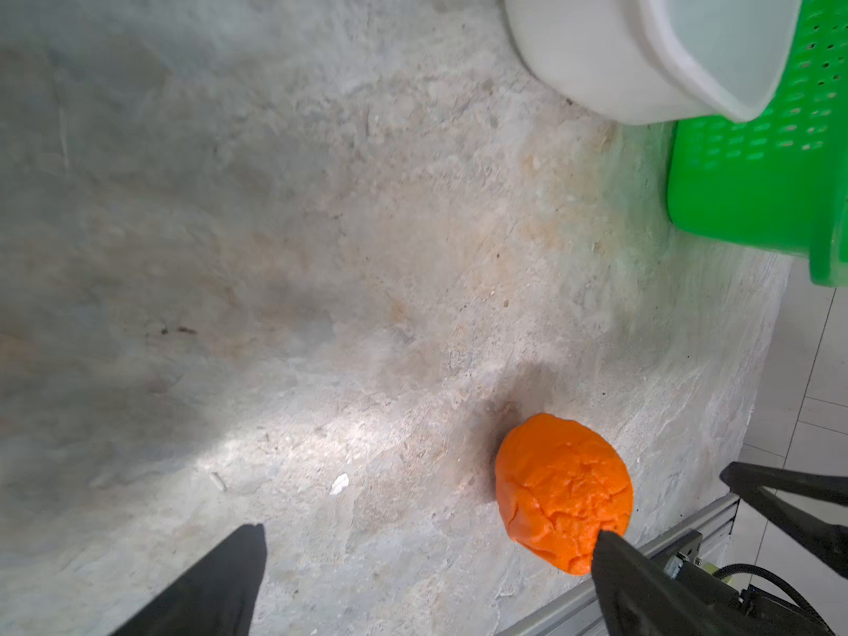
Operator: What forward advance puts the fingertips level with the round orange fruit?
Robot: 5.8 centimetres
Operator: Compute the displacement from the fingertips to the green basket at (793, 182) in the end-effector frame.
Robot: right 19.7 centimetres, up 7.0 centimetres, forward 14.6 centimetres
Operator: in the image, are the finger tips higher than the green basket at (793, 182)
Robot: no
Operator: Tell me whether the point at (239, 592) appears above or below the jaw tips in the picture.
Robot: below
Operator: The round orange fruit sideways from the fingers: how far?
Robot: right 6.2 centimetres
